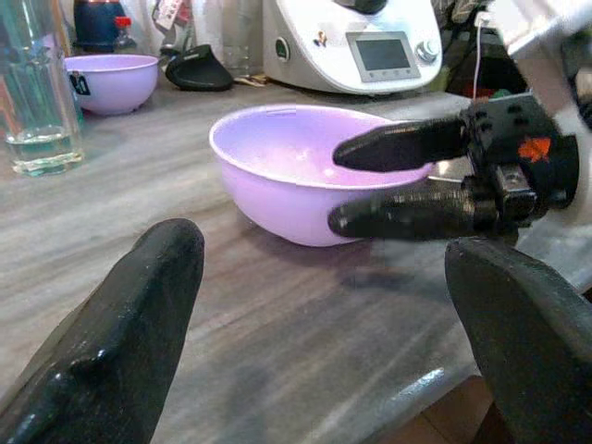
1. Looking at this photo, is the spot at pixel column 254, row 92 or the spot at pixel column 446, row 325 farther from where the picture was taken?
The spot at pixel column 254, row 92.
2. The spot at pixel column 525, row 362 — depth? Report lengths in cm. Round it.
7 cm.
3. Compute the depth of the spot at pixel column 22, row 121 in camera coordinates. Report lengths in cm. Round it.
32 cm.
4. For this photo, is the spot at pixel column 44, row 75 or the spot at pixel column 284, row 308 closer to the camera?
The spot at pixel column 284, row 308.
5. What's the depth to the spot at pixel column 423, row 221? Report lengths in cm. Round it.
17 cm.
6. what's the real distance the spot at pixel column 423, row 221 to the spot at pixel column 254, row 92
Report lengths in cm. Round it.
54 cm.
